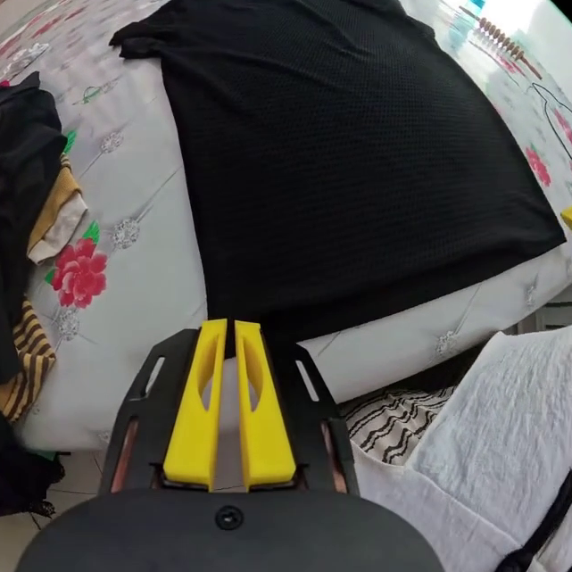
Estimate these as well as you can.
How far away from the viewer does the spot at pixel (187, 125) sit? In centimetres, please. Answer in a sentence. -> From the lens, the spot at pixel (187, 125) is about 26.8 centimeters away.
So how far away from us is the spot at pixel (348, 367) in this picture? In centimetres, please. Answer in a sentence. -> Judging by eye, the spot at pixel (348, 367) is 24.4 centimeters from the camera.
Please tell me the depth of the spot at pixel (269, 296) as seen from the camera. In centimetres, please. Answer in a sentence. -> The z-distance from the camera to the spot at pixel (269, 296) is 24.1 centimeters.
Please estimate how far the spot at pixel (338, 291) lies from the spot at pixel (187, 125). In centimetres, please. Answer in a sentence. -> Going straight from the spot at pixel (338, 291) to the spot at pixel (187, 125) covers 26.9 centimeters.
